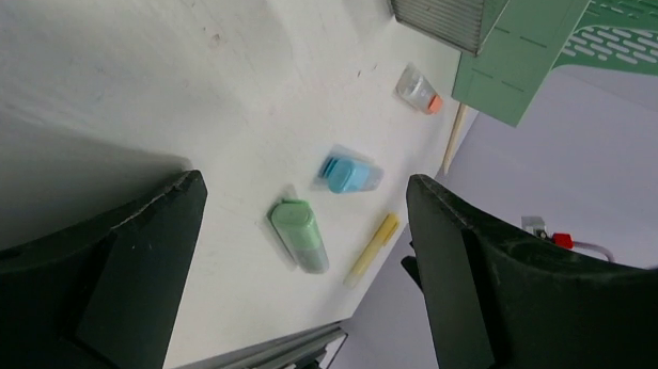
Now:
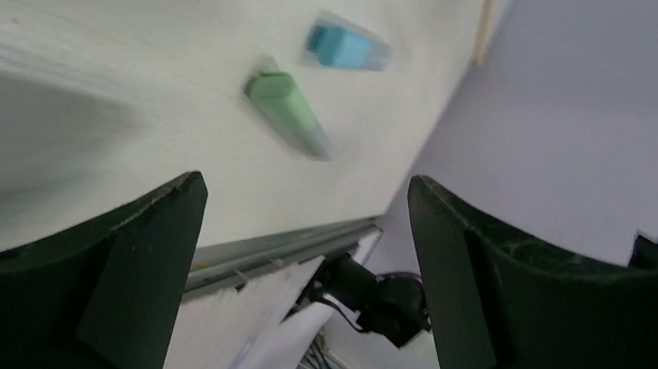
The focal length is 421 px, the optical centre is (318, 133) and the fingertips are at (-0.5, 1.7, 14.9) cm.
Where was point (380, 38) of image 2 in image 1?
[376, 163]
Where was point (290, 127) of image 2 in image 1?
[297, 246]
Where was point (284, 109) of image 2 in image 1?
[298, 231]
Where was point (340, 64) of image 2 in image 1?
[345, 191]
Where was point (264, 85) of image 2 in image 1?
[285, 211]
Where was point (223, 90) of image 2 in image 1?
[252, 216]
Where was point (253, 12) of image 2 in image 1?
[287, 152]
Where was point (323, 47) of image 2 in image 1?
[332, 175]
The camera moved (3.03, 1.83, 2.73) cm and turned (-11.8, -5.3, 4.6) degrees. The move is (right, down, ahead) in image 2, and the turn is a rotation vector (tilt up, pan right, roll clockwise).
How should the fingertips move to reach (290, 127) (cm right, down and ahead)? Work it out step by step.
Same point in image 1: (297, 246)
Lens distortion: small
Corrected for the turn = (297, 246) rotated by (11.8, 5.3, -4.6) degrees = (342, 157)
Shift in x = 342 − 290 = 52 px
Pixels from centre = 342 − 318 = 24 px
Depth = (focal length × move right − pixels from centre × move ahead) / shift = (421 × 3.03 − 24 × 2.73) / 52 = (1275.63 − 65.52) / 52 = 1210.11 / 52 = 23.3 cm
Right of the camera = (x − centre x) × depth / focal length = (290 − 318) × 23.3 / 421 = -1.5 cm
Down from the camera = (y − centre y) × depth / focal length = (127 − 133) × 23.3 / 421 = -0.3 cm
Offset = (right, down, depth) − fingertips = (-1.5, -0.3, 23.3) − (-0.5, 1.7, 14.9) = (-1.0, -2.0, 8.4) cm
If I closed now, would that point be between the fingertips? no
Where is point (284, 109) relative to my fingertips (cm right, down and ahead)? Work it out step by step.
Same point in image 1: (298, 231)
Lens distortion: small
Corrected for the turn = (298, 231) rotated by (11.8, 5.3, -4.6) degrees = (341, 142)
Shift in x = 341 − 284 = 57 px
Pixels from centre = 341 − 318 = 23 px
Depth = (focal length × move right − pixels from centre × move ahead) / shift = (421 × 3.03 − 23 × 2.73) / 57 = (1275.63 − 62.79) / 57 = 1212.84 / 57 = 21.3 cm
Right of the camera = (x − centre x) × depth / focal length = (284 − 318) × 21.3 / 421 = -1.7 cm
Down from the camera = (y − centre y) × depth / focal length = (109 − 133) × 21.3 / 421 = -1.2 cm
Offset = (right, down, depth) − fingertips = (-1.7, -1.2, 21.3) − (-0.5, 1.7, 14.9) = (-1.2, -2.9, 6.4) cm
If I closed now, would that point be between the fingertips? no
